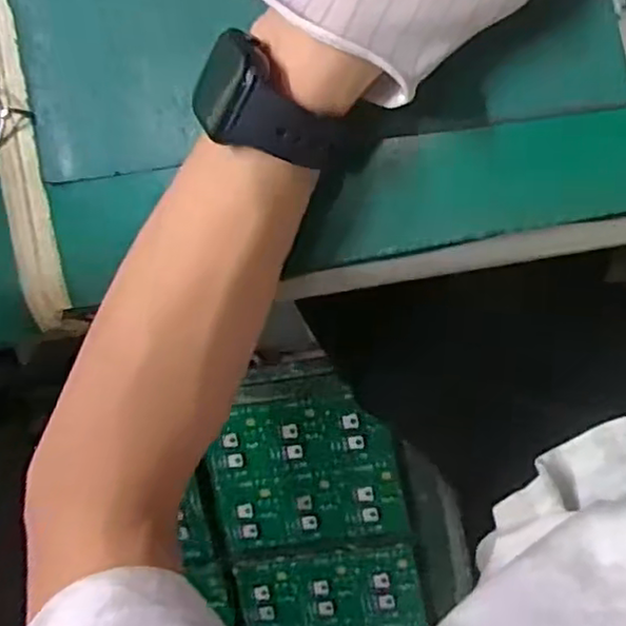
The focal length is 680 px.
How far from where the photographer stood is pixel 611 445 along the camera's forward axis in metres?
0.431

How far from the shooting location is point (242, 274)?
0.290m

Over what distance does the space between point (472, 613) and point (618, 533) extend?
85 mm

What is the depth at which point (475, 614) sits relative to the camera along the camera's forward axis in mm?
349

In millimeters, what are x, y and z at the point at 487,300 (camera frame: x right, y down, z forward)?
(221, -18, 820)

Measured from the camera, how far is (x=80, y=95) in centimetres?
33.2

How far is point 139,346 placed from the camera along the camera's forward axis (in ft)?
0.980

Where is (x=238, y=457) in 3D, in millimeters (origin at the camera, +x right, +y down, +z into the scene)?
(-77, 164, 866)

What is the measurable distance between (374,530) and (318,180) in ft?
2.020

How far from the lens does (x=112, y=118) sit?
333 mm

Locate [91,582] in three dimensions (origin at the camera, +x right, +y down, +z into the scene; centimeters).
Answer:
(-8.3, 10.4, 30.8)

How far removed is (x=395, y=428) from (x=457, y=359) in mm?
110

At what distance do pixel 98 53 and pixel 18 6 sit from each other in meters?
0.051

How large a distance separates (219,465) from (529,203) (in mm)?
612

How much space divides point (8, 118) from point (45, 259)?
71 millimetres

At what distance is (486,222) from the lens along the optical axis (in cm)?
34.5

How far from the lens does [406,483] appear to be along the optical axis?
84.2cm

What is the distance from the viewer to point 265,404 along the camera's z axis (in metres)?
0.858
